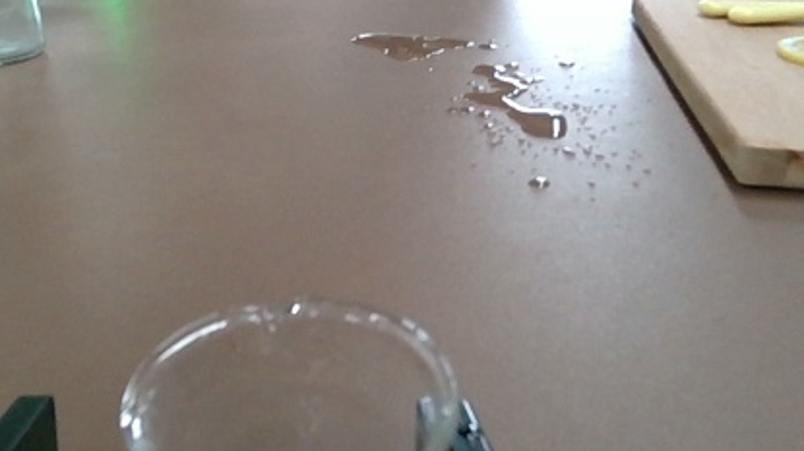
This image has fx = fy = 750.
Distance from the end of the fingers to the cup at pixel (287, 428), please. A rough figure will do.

10 mm.

